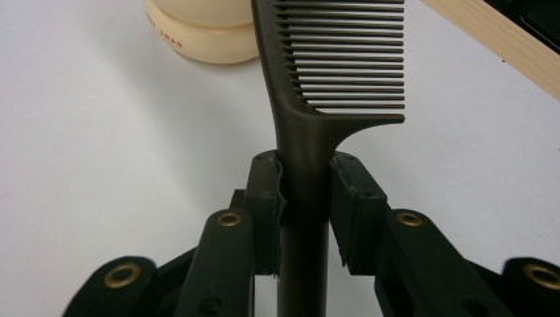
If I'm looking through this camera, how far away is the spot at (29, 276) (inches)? 5.6
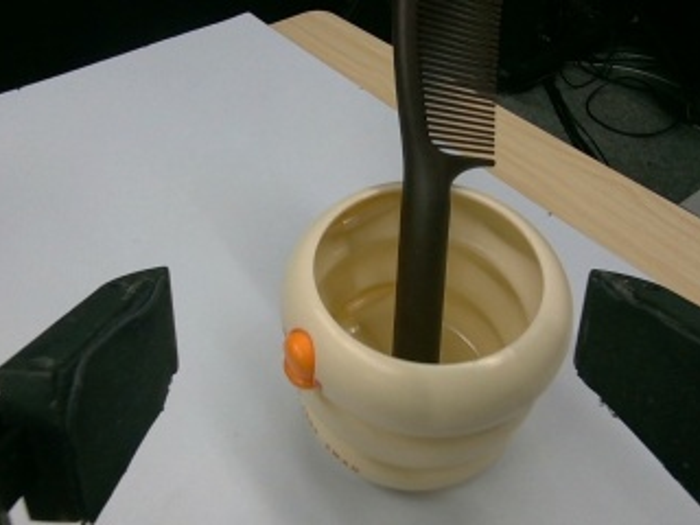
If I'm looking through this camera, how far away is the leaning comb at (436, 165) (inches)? 6.8
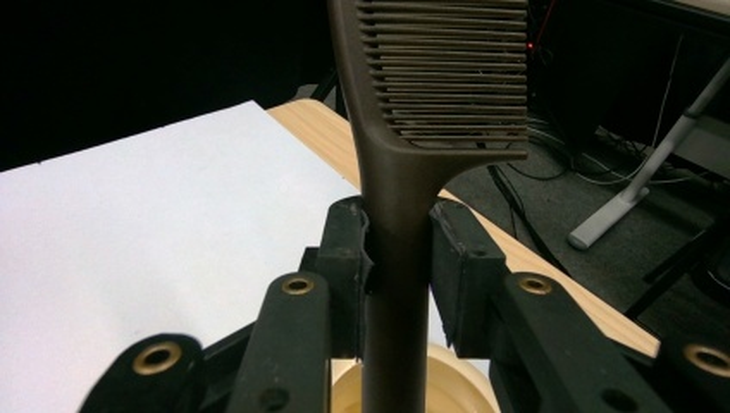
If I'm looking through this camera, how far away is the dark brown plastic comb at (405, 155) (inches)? 3.1
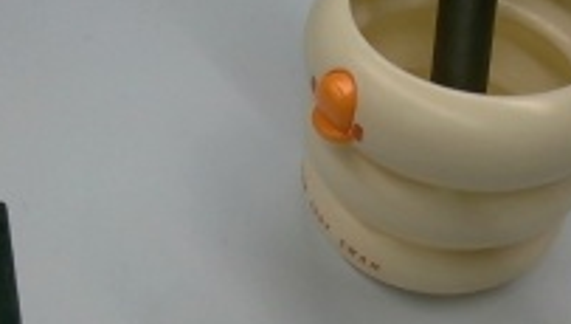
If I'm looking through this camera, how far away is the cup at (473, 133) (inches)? 6.5
